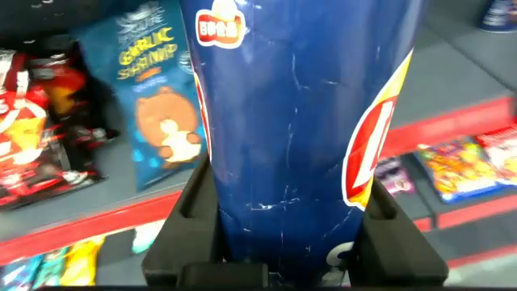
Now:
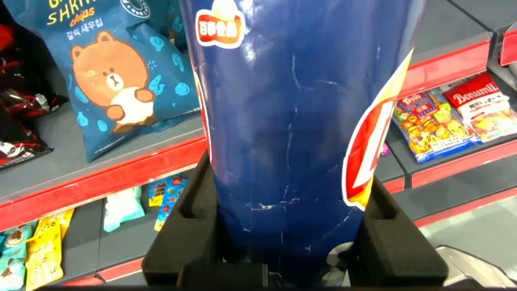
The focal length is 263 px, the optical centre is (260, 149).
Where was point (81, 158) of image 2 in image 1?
[131, 188]
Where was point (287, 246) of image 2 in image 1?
on the gripper
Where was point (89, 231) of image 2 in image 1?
[120, 251]
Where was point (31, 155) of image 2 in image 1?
[89, 183]
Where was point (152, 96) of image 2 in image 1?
[198, 139]
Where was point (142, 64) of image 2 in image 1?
[193, 113]
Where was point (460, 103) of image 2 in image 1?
[487, 143]
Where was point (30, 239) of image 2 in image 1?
[67, 255]
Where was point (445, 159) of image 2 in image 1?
[475, 201]
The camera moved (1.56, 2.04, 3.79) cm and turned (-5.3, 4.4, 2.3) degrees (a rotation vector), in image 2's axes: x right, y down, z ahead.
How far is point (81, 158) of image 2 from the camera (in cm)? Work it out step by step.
Same point in image 1: (131, 188)
Lens distortion: small
Corrected for the turn = (131, 188) rotated by (5.3, -4.4, -2.3) degrees = (108, 170)
Parallax in x = 108 - 81 = 27 px
Pixels from centre = 108 - 260 = -152 px
Depth = (focal length × move right - pixels from centre × move ahead) / parallax = (263 × 1.56 - (-152) × 3.79) / 27 = (410.28 - (-576.08)) / 27 = 986.36 / 27 = 36.5 cm
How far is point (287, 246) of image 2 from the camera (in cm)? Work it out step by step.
Same point in image 1: it moves with the camera, so can't triangulate
Depth by eye ≈ 6.5 cm
